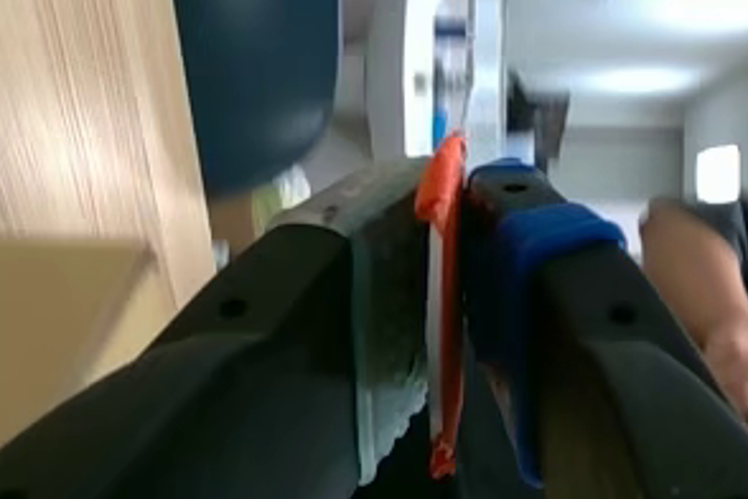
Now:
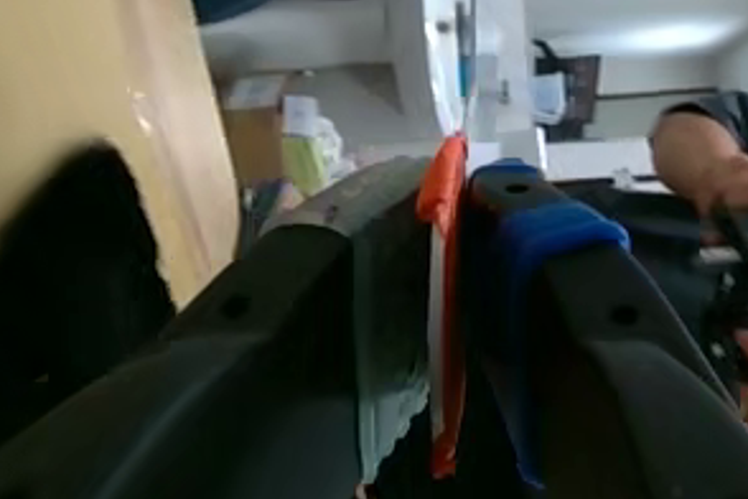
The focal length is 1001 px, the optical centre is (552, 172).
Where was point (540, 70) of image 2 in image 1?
[512, 115]
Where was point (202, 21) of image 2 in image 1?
[211, 197]
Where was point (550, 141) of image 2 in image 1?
hidden
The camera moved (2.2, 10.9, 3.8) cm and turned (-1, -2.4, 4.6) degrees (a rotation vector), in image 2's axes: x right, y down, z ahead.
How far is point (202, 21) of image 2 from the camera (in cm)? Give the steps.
In image 1: (211, 197)
Lens distortion: small
With the camera's turn undone = (211, 197) rotated by (1, 2.4, -4.6) degrees = (260, 205)
Shift in y = 205 - 21 = 184 px
Pixels from centre = 205 - 172 = 33 px
Depth = (focal length * move down - pixels from centre * move ahead) / shift = (1001 * 10.9 - 33 * 3.8) / 184 = (10910.9 - 125.4) / 184 = 10785.5 / 184 = 58.6 cm
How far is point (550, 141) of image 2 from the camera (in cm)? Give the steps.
In image 1: hidden, so can't triangulate
Depth by eye: about 281.7 cm
